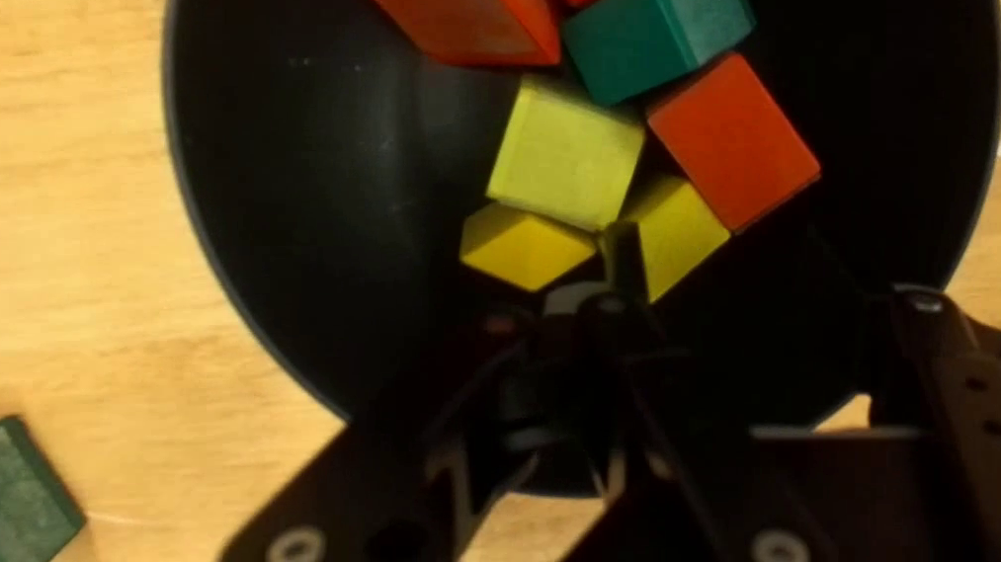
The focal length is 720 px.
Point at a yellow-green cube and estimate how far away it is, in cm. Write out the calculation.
Location: (567, 151)
Edge pixels: (504, 135), (631, 177)
Apparent size = √((631 − 504)² + (177 − 135)²) = 134 px
True size ≈ 3.3 cm
Depth = focal length × true size ÷ apparent size = 720 × 3.3 ÷ 134 = 17.7 cm
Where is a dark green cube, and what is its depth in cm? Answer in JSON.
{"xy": [662, 24], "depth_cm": 16.1}
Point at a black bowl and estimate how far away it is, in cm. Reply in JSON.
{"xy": [296, 247], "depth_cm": 16.1}
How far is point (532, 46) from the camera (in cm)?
16.7
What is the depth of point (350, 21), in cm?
17.5
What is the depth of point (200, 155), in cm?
13.9
